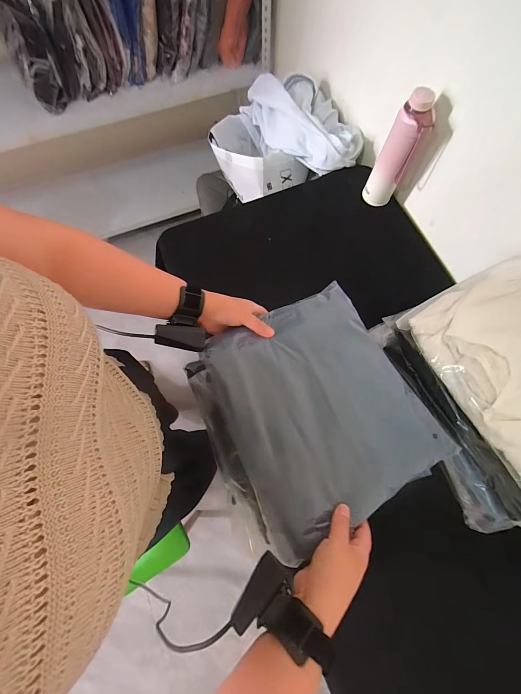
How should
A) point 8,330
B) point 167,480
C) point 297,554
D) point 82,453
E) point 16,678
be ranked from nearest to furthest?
point 16,678 → point 8,330 → point 82,453 → point 297,554 → point 167,480

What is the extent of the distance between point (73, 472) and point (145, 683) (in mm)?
1383

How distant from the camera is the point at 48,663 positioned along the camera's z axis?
0.458 ft

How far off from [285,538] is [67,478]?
0.293 metres

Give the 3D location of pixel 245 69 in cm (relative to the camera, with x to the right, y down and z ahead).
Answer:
(-5.7, -107.4, 115.5)

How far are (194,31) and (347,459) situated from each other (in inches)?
56.23

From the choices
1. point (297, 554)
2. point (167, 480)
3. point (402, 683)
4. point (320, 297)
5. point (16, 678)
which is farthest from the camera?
point (402, 683)

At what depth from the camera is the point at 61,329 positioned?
19.6 centimetres

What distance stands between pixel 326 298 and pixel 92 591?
1.433 ft

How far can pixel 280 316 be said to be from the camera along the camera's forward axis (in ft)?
1.547

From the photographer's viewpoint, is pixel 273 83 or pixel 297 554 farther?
pixel 273 83

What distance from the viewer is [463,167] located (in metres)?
0.654

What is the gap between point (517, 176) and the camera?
66.5 cm

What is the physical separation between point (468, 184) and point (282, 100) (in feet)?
1.819

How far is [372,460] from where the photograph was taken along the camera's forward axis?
15.81 inches

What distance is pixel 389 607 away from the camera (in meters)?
0.729

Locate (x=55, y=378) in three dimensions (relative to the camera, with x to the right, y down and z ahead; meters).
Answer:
(-0.125, 0.019, 0.183)

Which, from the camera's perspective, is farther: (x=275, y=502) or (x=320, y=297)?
(x=320, y=297)

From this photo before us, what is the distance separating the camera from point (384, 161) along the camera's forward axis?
68.7 cm

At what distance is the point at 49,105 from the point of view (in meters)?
0.965

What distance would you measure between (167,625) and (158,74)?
198.3 cm

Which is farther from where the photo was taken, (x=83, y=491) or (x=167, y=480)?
(x=167, y=480)

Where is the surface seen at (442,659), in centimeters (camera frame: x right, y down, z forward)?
(38.4, 65.9, 62.9)
